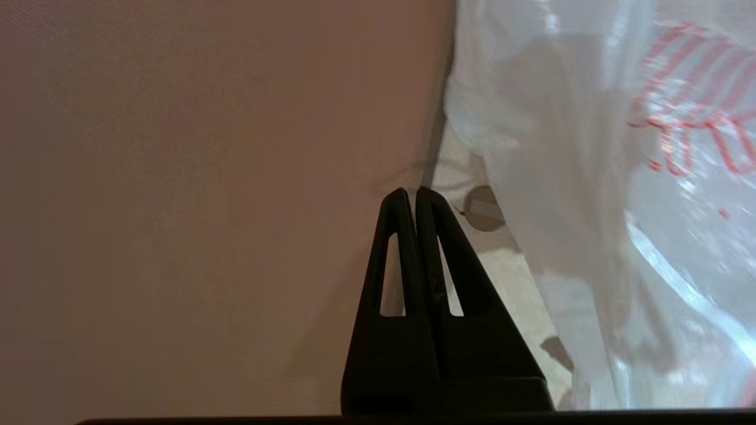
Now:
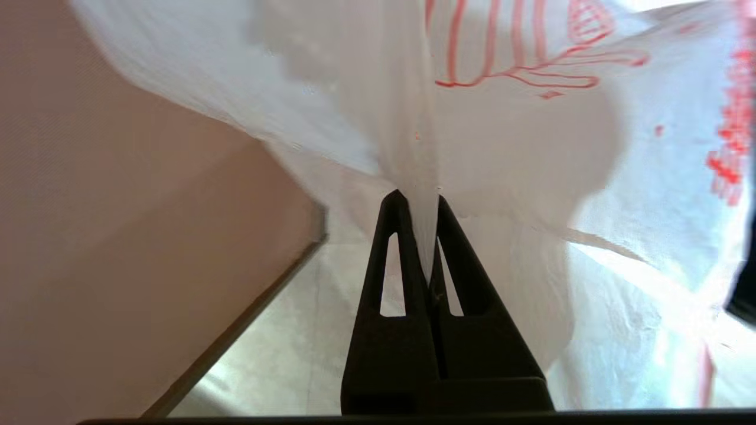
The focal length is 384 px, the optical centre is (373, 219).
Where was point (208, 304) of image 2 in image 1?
out of view
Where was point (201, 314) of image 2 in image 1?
out of view
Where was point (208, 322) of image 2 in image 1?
out of view
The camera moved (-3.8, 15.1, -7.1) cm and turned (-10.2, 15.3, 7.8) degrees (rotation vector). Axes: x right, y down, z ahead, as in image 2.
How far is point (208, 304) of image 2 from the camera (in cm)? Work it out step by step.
In image 1: out of view, so can't triangulate
Depth by eye ≈ 43.3 cm
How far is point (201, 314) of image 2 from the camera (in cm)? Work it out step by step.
In image 1: out of view, so can't triangulate
Depth by eye ≈ 42.2 cm
